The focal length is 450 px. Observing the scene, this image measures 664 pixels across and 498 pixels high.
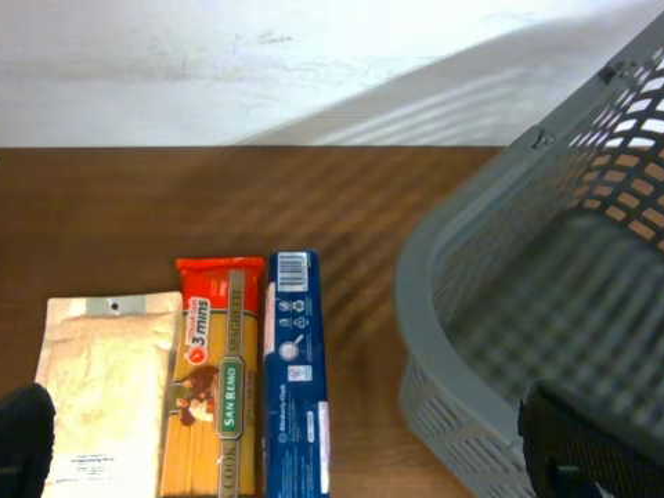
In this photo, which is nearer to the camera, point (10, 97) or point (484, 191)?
point (484, 191)

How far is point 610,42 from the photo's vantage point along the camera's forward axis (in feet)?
1.77

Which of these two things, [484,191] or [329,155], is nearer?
[484,191]

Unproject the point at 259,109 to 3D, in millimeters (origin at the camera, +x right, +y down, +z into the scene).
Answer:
(-98, -187, 600)

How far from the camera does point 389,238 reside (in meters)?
0.58

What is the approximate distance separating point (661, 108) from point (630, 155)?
0.06 m

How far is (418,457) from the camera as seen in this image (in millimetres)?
452

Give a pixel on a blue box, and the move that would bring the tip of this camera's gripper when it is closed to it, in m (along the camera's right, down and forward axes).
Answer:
[293,367], offset (-0.029, 0.076, 0.322)

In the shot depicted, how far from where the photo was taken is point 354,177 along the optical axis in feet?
2.08

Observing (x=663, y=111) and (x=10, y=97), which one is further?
(x=10, y=97)

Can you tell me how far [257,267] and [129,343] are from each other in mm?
163

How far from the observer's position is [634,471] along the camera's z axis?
6.7 cm

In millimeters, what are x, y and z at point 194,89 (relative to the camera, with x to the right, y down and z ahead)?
(-177, -205, 565)

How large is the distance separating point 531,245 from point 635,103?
7.13 inches

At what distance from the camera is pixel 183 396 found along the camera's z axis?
436 mm

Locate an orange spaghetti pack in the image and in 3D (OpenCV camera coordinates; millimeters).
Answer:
(222, 374), at (-112, 127, 451)

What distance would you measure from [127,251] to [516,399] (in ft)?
1.79

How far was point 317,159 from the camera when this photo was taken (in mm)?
646

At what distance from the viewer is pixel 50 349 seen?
1.547 feet

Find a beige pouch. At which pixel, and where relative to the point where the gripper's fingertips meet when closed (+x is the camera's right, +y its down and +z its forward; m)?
(108, 388), offset (-0.224, 0.110, 0.354)
